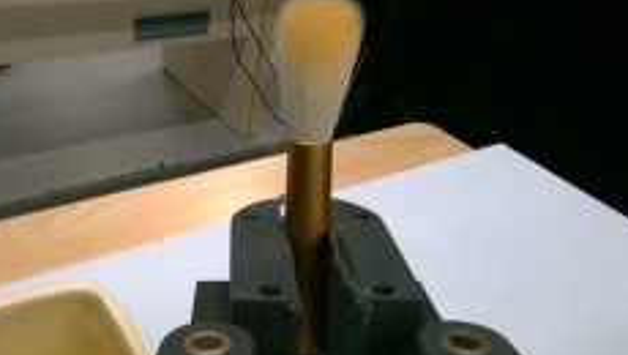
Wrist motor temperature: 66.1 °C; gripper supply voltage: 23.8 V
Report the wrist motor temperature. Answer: The wrist motor temperature is 66.1 °C.
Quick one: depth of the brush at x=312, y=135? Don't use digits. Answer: Nine centimetres
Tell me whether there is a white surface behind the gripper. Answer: Yes, there is a flat white surface behind the gripper.
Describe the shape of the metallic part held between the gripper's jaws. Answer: It is a slim, upright cylinder.
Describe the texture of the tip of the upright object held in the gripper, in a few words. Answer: Soft, fine bristles
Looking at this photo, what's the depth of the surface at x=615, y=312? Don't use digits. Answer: Forty-five centimetres
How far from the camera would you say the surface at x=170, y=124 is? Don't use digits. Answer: One hundred seventy-eight centimetres
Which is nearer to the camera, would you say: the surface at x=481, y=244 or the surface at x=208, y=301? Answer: The surface at x=208, y=301
